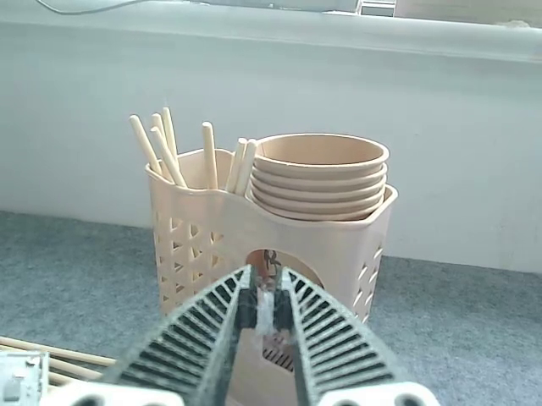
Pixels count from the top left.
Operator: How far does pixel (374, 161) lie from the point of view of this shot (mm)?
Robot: The depth is 178 millimeters.
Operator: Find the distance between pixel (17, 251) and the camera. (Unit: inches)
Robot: It's roughly 17 inches from the lens.
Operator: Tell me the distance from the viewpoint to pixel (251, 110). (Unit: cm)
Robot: It's roughly 45 centimeters from the lens.
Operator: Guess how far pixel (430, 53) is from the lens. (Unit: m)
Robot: It's about 0.39 meters away.
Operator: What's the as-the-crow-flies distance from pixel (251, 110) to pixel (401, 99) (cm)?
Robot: My estimate is 17 centimeters.
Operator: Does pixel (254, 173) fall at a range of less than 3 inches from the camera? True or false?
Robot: false
